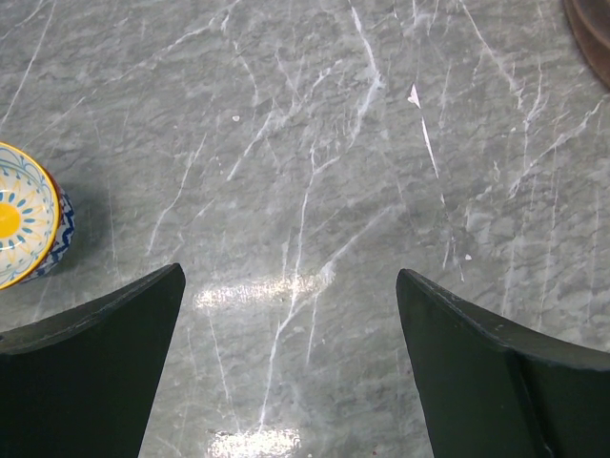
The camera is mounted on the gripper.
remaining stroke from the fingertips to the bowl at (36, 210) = 5.5in.
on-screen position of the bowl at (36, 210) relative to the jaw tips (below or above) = Above.
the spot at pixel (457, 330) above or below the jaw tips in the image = Below.
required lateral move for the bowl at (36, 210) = Left.
